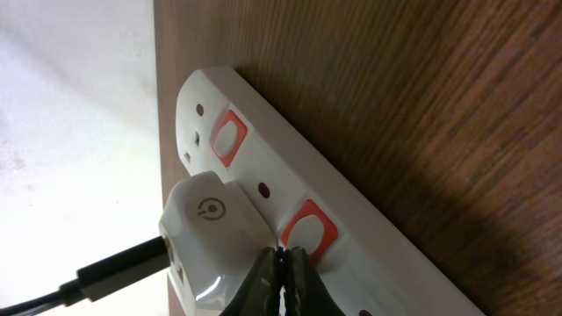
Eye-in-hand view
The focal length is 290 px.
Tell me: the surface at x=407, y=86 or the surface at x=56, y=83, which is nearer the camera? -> The surface at x=407, y=86.
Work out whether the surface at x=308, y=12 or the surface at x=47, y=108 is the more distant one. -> The surface at x=47, y=108.
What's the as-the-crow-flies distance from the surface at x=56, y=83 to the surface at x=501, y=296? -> 27.9 cm.
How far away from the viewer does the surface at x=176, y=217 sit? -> 9.6 cm.
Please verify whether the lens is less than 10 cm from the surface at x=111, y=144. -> No.
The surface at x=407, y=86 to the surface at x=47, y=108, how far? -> 25.6 cm.
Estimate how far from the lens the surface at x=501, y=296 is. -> 7.6 cm.
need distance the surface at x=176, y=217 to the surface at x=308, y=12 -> 8.5 cm.
